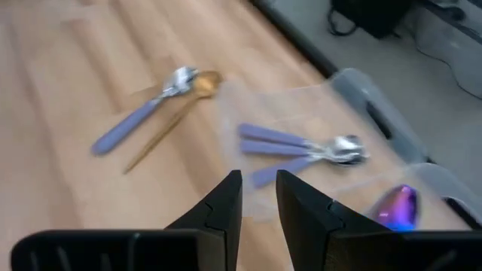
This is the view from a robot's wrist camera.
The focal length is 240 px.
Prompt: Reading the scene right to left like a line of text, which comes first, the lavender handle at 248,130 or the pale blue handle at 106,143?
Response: the lavender handle

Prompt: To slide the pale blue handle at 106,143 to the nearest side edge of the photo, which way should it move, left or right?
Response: left

